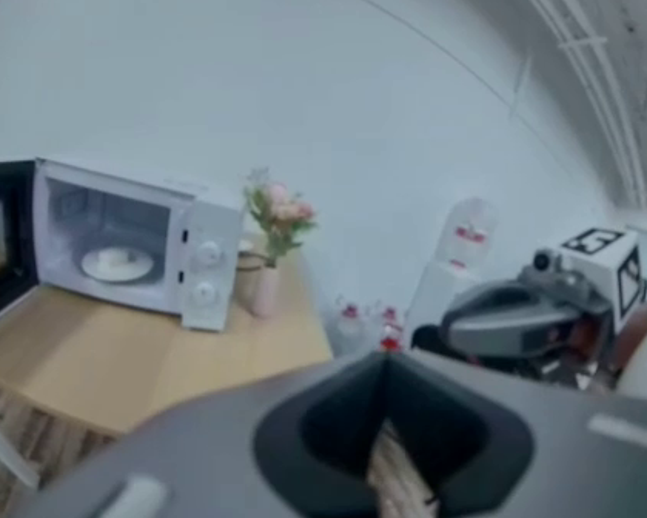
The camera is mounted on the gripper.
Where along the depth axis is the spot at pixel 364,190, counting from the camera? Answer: 119.8 cm
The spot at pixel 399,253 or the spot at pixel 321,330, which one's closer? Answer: The spot at pixel 321,330
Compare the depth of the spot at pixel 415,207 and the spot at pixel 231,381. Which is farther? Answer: The spot at pixel 415,207
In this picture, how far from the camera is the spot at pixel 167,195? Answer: 36.0 cm
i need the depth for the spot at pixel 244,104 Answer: 96.6 cm
